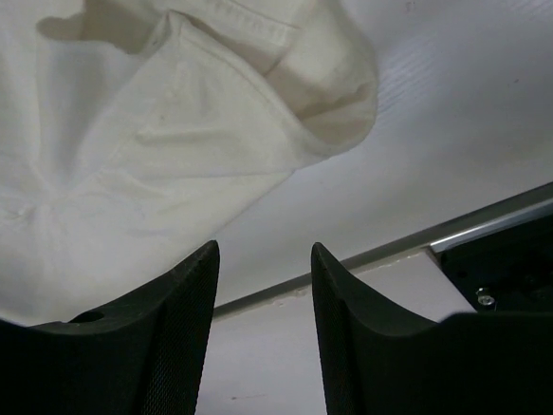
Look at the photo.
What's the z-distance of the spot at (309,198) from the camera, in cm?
23.4 cm
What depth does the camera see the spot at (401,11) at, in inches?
6.1 in
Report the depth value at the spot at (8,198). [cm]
29.0 cm
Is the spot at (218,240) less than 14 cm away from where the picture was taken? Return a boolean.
false
